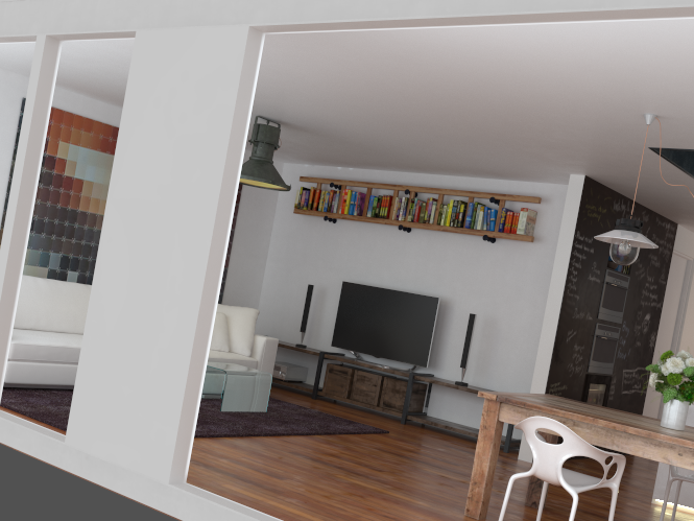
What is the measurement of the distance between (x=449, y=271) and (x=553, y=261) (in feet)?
3.70

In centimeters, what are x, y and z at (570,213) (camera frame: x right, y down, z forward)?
(192, -40, 795)

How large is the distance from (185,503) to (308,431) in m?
3.10

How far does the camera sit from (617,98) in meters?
5.24

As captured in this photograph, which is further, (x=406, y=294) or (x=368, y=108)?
(x=406, y=294)

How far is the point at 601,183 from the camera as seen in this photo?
816 centimetres

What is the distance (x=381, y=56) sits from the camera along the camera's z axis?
5304mm

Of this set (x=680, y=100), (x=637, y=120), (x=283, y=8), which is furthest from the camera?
(x=637, y=120)

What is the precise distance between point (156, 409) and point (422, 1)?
2148mm

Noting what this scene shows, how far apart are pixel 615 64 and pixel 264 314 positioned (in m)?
6.69

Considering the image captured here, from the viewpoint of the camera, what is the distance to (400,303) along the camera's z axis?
9.33m

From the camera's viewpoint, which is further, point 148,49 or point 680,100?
point 680,100

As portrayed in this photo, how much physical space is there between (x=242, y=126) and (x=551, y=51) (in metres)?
1.58

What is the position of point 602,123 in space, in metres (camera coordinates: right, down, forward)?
(1.63, -0.87, 5.91)

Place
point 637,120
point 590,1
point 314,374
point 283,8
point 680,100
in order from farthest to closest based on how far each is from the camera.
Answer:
1. point 314,374
2. point 637,120
3. point 680,100
4. point 283,8
5. point 590,1

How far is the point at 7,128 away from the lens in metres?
8.10

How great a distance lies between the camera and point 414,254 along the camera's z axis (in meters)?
9.53

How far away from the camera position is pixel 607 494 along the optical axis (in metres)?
6.92

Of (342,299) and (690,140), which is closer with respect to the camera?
(690,140)

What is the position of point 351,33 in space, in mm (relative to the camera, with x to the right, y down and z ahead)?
(23, -1190, 4957)

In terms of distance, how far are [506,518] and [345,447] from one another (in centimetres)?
181

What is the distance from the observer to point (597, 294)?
332 inches

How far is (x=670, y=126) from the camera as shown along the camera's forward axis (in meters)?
5.66
